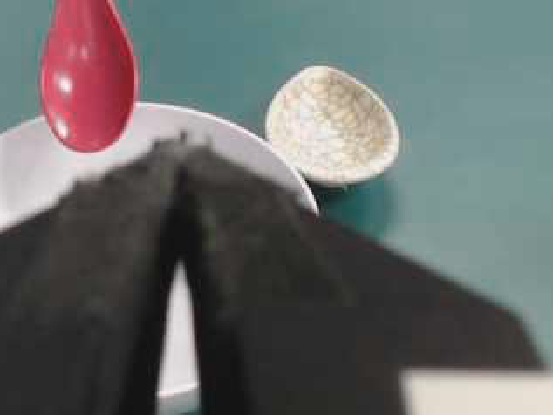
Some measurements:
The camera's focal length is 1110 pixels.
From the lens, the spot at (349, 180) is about 423 millimeters away.
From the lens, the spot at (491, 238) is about 437 millimeters away.
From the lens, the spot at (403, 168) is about 464 millimeters away.
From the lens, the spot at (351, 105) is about 462 millimeters away.
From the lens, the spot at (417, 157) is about 469 millimeters away.
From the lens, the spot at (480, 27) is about 539 millimeters away.
